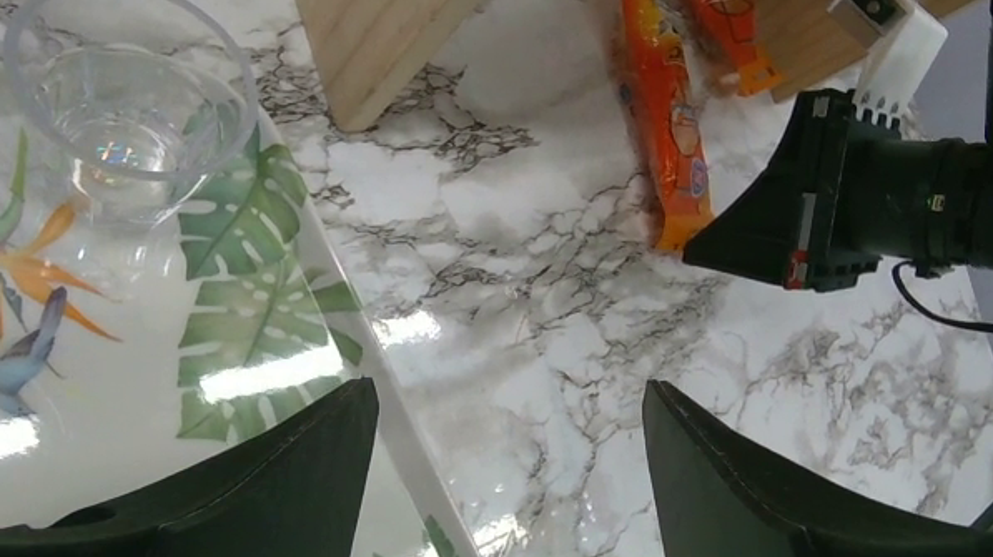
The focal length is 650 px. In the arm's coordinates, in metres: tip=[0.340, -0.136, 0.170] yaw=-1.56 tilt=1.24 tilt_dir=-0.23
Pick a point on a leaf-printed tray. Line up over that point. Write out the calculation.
Leaf-printed tray: at (157, 348)
Where the gripper would land: (312, 447)
Error right in the picture ≈ -0.062 m
Error up in the picture ≈ 0.032 m
Picture right, in the arm's axes = (cos(yaw), sin(yaw)) = (cos(-1.56), sin(-1.56)) = (0.011, -1.000)
Picture up, in the arm's axes = (-sin(yaw), cos(yaw)) = (1.000, 0.011)
Move = error right * picture right + error up * picture up = -0.062 * (0.011, -1.000) + 0.032 * (1.000, 0.011) = (0.031, 0.062) m
Target = tip + move = (0.340, -0.136) + (0.031, 0.062) = (0.371, -0.074) m
Distance to move = sqrt(0.031^2 + 0.062^2) = 0.069 m
Lined up to begin with (within 0.02 m)? 0.069 >= 0.02, so no
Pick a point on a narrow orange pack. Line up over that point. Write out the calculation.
Narrow orange pack: at (656, 85)
Where the gripper would land: (312, 447)
Error right in the picture ≈ 0.179 m
Error up in the picture ≈ 0.227 m
Picture right, in the arm's axes = (cos(yaw), sin(yaw)) = (cos(-1.56), sin(-1.56)) = (0.011, -1.000)
Picture up, in the arm's axes = (-sin(yaw), cos(yaw)) = (1.000, 0.011)
Move = error right * picture right + error up * picture up = 0.179 * (0.011, -1.000) + 0.227 * (1.000, 0.011) = (0.229, -0.177) m
Target = tip + move = (0.340, -0.136) + (0.229, -0.177) = (0.569, -0.313) m
Distance to move = sqrt(0.229^2 + (-0.177)^2) = 0.289 m
Lined up to begin with (within 0.02 m)? 0.289 >= 0.02, so no
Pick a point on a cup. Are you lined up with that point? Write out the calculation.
Cup: at (135, 97)
Where the gripper would land: (312, 447)
Error right in the picture ≈ -0.085 m
Error up in the picture ≈ 0.124 m
Picture right, in the arm's axes = (cos(yaw), sin(yaw)) = (cos(-1.56), sin(-1.56)) = (0.011, -1.000)
Picture up, in the arm's axes = (-sin(yaw), cos(yaw)) = (1.000, 0.011)
Move = error right * picture right + error up * picture up = -0.085 * (0.011, -1.000) + 0.124 * (1.000, 0.011) = (0.123, 0.086) m
Target = tip + move = (0.340, -0.136) + (0.123, 0.086) = (0.463, -0.050) m
Distance to move = sqrt(0.123^2 + 0.086^2) = 0.150 m
Lined up (within 0.02 m)? 0.150 >= 0.02, so no
